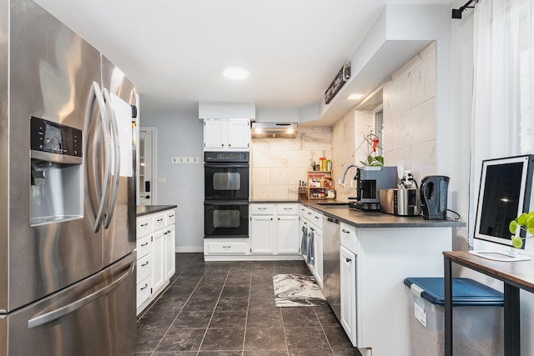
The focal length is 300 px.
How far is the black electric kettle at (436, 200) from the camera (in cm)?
192.7
